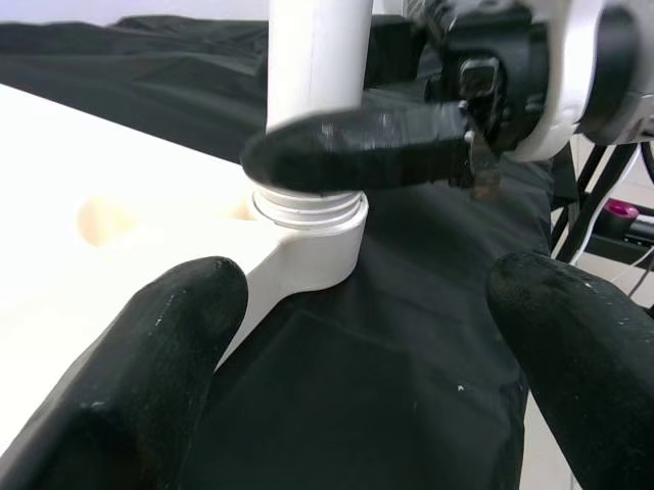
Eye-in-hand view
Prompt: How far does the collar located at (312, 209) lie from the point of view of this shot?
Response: 191 mm

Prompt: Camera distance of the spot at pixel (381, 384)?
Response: 182 mm

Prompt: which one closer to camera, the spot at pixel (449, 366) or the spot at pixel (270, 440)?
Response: The spot at pixel (270, 440)

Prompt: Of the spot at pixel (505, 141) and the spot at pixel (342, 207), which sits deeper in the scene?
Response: The spot at pixel (342, 207)

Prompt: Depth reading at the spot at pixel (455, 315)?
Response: 218 mm

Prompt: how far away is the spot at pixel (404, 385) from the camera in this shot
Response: 182 mm

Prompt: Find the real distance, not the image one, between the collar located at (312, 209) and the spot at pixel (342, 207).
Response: 15 mm

